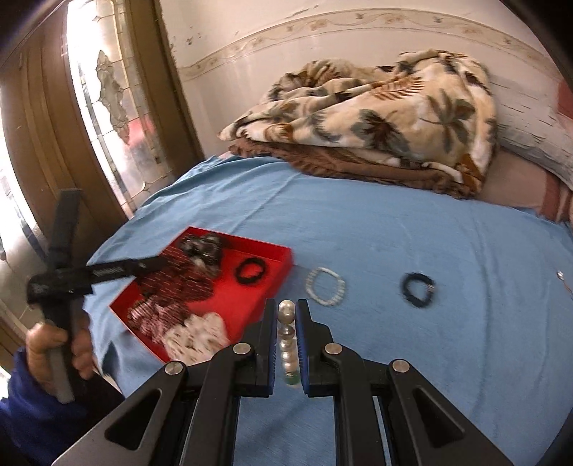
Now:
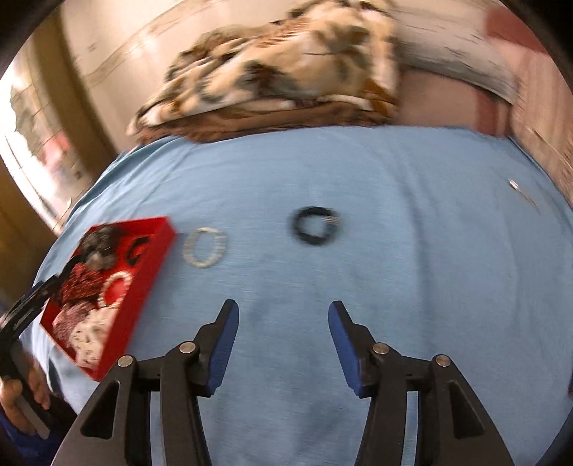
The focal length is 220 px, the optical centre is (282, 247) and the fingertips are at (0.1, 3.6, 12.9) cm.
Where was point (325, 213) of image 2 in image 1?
[427, 281]
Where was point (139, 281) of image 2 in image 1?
[262, 304]
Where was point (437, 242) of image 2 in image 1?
[498, 317]
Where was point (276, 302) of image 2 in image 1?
[386, 347]
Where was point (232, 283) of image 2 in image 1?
[350, 324]
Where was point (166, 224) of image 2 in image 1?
[290, 255]
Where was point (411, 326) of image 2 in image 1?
[472, 379]
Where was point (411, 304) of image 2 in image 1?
[474, 363]
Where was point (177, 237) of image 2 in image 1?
[294, 268]
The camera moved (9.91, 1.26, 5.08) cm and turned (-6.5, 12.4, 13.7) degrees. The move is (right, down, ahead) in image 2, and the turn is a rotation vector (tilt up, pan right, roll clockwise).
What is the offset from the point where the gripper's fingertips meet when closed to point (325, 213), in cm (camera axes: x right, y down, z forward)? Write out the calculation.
Match in image 1: (427, 281)
Lens distortion: too large to triangulate
Estimated depth: about 26.4 cm
Right of the camera = (x - centre x) * depth / focal length = (325 - 282) * 26.4 / 220 = 5.2 cm
Down from the camera = (y - centre y) * depth / focal length = (213 - 247) * 26.4 / 220 = -4.1 cm
From the fingertips = (right, down, depth) - fingertips = (5.2, -4.1, 26.4) - (0.1, 3.6, 12.9) = (5.1, -7.7, 13.5) cm
Would the fingertips close on that exact spot? no
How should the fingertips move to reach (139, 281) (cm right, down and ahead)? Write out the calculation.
Match in image 1: (262, 304)
Lens distortion: too large to triangulate
Estimated depth: about 22.5 cm
Right of the camera: about -17.4 cm
Down from the camera: about 4.2 cm
From the fingertips = (right, down, depth) - fingertips = (-17.4, 4.2, 22.5) - (0.1, 3.6, 12.9) = (-17.5, 0.6, 9.6) cm
Would the fingertips close on that exact spot? no
